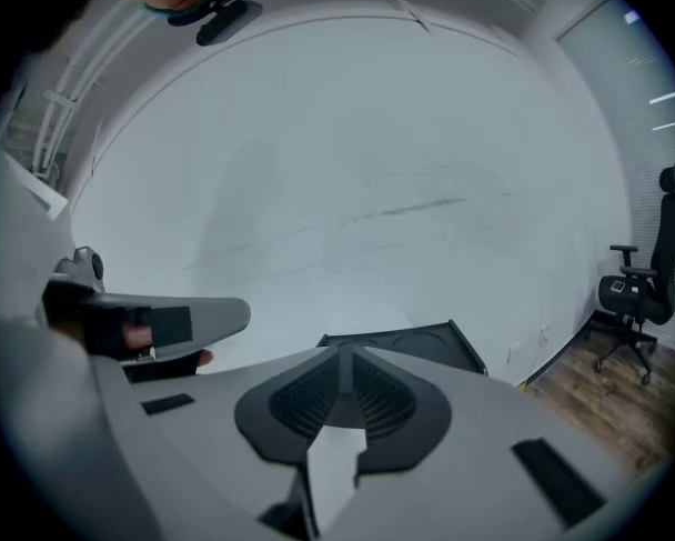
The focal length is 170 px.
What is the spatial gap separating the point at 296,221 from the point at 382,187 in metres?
0.274

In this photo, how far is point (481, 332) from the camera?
49.9 centimetres

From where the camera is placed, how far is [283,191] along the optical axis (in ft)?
1.542

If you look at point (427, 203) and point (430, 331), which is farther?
point (427, 203)

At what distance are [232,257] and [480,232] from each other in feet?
2.726

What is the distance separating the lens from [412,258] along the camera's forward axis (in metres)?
0.478

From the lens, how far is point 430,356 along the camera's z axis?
0.214 meters

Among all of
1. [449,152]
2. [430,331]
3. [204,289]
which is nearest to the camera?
[430,331]

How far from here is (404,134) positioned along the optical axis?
0.425m

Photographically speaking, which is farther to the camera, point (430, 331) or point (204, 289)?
point (204, 289)

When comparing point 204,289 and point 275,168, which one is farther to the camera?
point 204,289

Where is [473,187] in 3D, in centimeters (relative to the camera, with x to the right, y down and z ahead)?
(45.6, -27.8, 43.2)

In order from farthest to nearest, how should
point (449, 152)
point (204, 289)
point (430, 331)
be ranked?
point (204, 289) → point (449, 152) → point (430, 331)

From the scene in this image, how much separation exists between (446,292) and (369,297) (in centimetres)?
26.0

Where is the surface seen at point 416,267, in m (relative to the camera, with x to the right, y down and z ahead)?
(0.241, -0.009, 0.481)

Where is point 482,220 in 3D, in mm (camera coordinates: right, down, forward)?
(489, -167, 446)

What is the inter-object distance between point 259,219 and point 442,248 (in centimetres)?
57.8

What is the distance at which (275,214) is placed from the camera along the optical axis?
1.577 feet

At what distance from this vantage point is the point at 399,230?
46.9 centimetres

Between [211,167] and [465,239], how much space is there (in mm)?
914

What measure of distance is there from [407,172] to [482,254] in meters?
0.373

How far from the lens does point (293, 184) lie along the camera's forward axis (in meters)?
0.466

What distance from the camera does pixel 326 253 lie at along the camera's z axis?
0.490 metres
